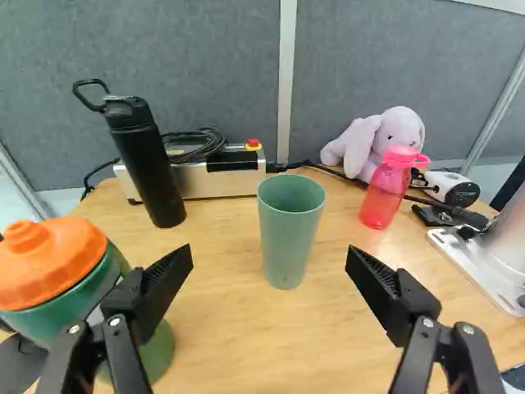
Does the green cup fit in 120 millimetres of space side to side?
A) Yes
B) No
A) Yes
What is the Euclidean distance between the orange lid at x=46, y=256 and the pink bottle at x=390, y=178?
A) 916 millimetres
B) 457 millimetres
B) 457 millimetres
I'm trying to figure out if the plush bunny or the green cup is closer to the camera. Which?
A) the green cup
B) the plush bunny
A) the green cup
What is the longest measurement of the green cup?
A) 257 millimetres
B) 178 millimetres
B) 178 millimetres
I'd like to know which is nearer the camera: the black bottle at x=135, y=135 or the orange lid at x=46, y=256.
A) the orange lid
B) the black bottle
A) the orange lid
